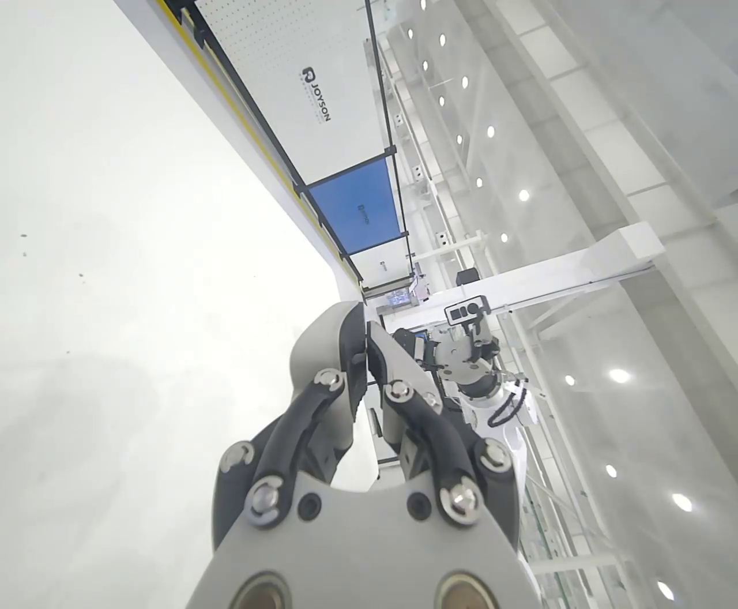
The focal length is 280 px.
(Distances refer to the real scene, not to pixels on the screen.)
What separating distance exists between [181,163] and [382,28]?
19.642ft

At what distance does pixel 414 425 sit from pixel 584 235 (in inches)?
158.10

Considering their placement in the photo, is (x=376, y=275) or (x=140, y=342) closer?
(x=140, y=342)

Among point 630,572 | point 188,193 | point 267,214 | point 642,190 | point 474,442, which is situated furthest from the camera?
point 630,572

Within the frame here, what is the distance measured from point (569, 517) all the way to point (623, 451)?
1625 millimetres

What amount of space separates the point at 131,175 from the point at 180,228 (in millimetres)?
53

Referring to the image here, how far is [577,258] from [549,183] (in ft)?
4.08

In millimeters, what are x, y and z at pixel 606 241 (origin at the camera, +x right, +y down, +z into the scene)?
(2289, -721, 2415)

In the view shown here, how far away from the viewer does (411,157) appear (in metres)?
4.74

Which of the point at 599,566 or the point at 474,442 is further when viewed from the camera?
the point at 599,566

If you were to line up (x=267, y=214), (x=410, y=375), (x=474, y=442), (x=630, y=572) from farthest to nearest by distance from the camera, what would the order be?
(x=630, y=572) > (x=267, y=214) > (x=410, y=375) > (x=474, y=442)

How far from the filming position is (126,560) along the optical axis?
0.14 metres

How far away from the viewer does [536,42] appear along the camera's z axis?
111.47 inches

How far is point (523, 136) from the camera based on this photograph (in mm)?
3448

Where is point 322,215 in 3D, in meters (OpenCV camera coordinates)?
(-0.370, -0.948, 2.442)

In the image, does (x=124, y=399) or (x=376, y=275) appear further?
(x=376, y=275)

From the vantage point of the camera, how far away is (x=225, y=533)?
60 mm

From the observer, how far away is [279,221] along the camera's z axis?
1.620 ft

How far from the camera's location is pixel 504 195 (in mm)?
4013

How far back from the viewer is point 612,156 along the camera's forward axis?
244.3 cm

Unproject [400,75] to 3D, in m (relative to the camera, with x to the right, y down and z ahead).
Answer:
(0.709, -4.491, 4.785)

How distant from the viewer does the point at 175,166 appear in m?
0.26

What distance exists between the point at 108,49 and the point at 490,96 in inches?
201.86
